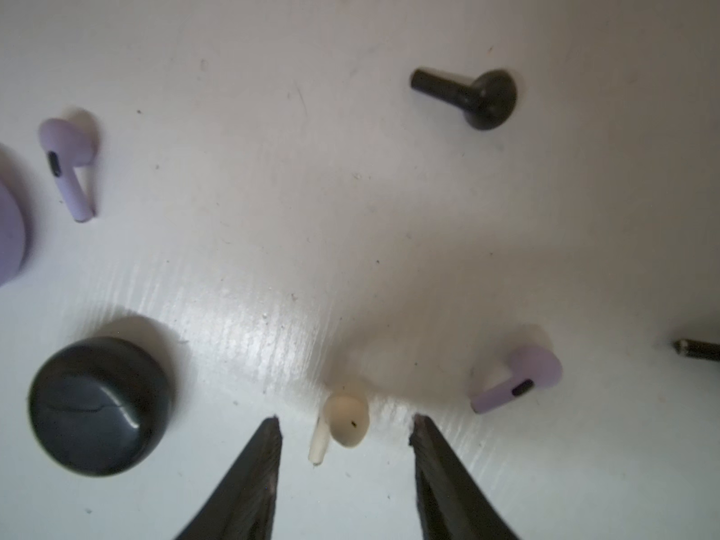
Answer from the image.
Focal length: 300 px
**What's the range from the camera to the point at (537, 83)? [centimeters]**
~10.0 cm

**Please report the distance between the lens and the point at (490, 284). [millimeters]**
~111 mm

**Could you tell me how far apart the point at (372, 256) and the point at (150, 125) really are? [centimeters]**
~9.0 cm

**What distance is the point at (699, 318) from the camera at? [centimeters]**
~11.1 cm

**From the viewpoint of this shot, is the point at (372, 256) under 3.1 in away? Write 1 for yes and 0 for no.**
0

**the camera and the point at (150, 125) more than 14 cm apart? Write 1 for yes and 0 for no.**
0

